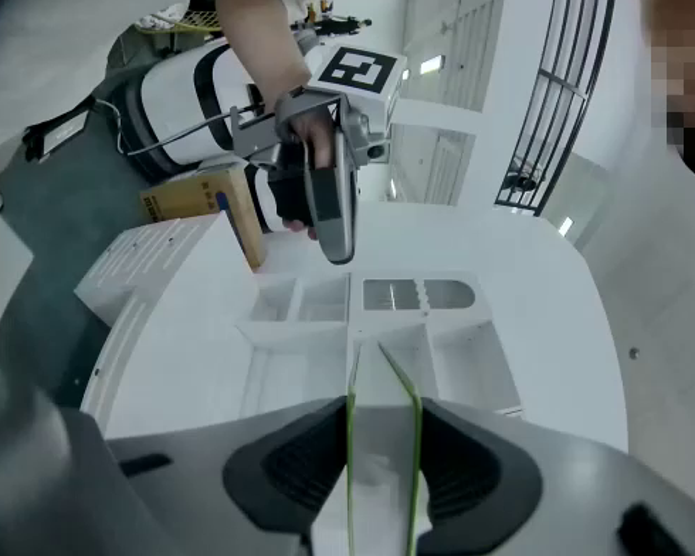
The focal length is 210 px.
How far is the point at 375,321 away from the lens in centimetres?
85.0

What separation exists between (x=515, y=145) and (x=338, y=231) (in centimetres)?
262.2

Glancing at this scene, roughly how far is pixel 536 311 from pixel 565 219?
3.681 meters

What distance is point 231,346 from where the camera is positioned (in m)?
0.863

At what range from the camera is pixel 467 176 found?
1.940 m

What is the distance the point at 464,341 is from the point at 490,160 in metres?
1.967

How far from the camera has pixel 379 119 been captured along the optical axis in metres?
0.164

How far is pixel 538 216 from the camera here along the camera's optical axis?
2044mm

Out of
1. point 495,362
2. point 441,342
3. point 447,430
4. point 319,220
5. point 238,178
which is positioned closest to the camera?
point 447,430

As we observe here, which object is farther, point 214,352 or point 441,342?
point 441,342

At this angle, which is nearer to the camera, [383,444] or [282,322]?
[383,444]

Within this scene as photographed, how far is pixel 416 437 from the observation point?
0.084 meters

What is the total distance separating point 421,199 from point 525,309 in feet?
8.437

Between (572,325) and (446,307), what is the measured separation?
107.8cm

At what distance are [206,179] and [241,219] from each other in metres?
0.284

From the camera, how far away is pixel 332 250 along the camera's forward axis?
0.185 m

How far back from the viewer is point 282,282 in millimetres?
1093

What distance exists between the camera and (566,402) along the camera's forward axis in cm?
64.8

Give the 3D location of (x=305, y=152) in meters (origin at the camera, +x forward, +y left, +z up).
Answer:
(0.171, 0.037, 0.106)

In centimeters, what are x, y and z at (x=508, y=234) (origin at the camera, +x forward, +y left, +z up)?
(168.2, -150.3, 44.5)

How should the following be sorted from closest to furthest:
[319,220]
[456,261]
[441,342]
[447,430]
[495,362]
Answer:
[447,430] → [319,220] → [495,362] → [441,342] → [456,261]

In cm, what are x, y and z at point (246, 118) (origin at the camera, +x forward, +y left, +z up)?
(18.4, 10.4, 15.8)

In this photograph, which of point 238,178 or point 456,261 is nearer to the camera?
point 238,178
